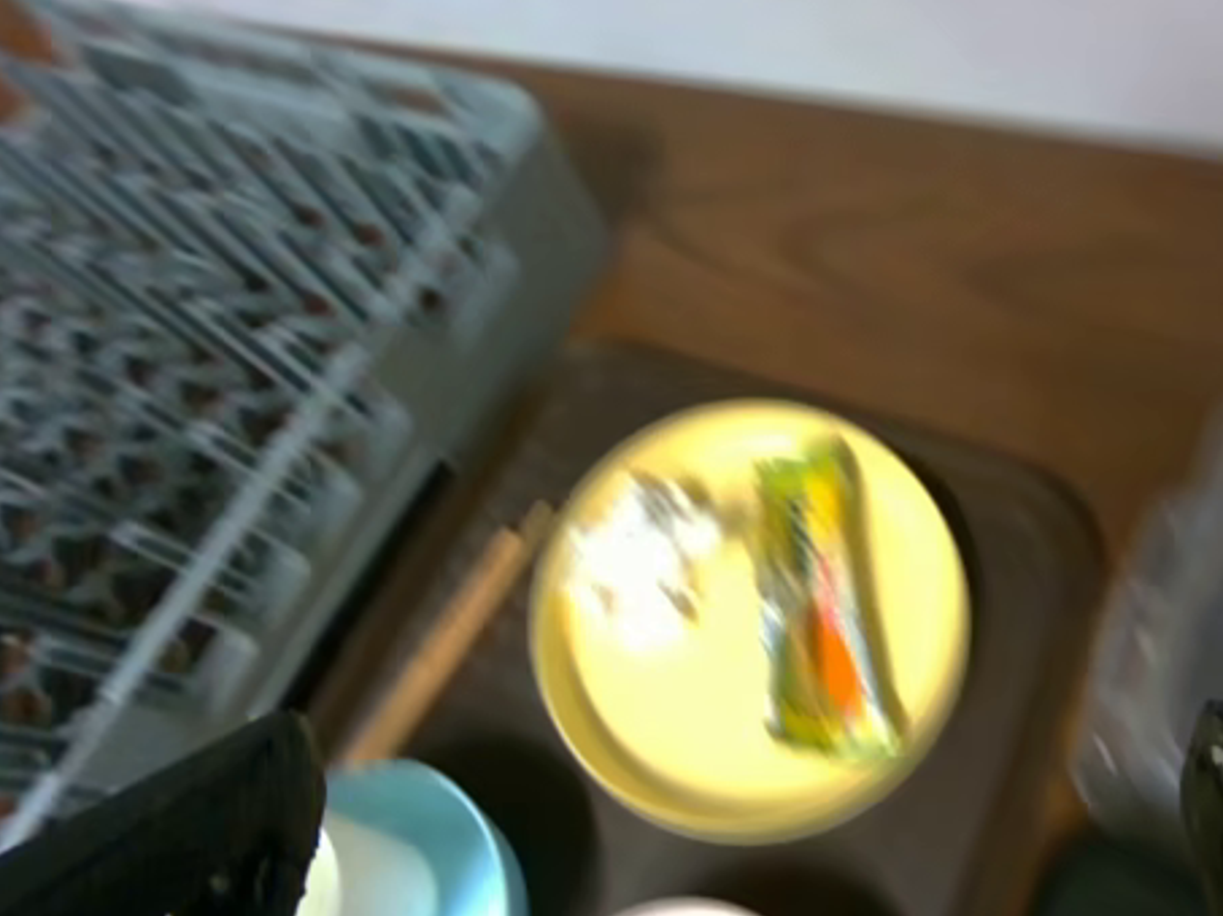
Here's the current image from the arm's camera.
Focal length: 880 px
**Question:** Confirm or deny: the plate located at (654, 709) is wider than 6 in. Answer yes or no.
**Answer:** yes

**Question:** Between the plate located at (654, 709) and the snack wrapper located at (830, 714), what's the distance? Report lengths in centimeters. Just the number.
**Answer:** 7.7

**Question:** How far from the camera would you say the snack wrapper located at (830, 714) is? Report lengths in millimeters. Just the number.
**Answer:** 355

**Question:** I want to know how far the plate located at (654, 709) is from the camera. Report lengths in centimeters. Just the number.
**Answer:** 37.7

